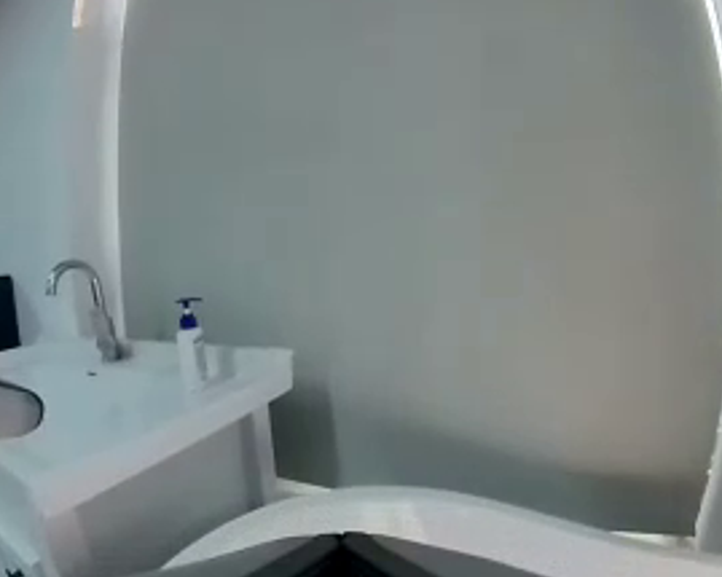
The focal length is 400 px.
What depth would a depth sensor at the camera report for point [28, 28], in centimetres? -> 117.6
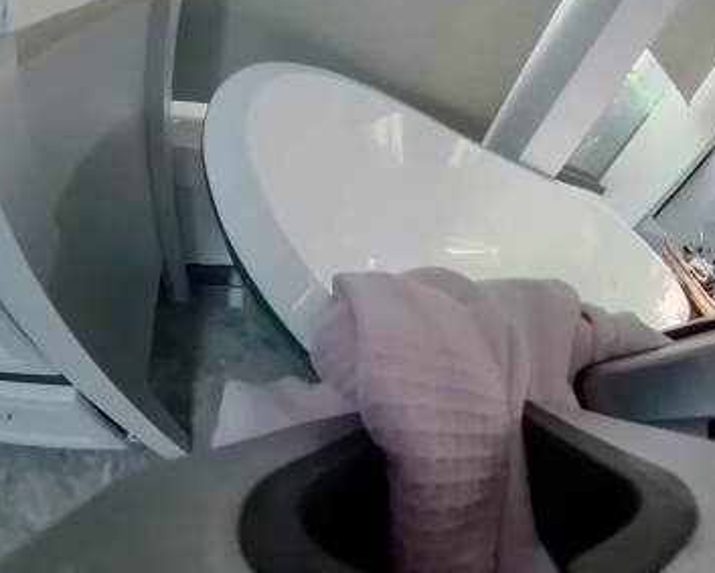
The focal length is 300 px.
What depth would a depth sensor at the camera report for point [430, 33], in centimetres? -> 58.7
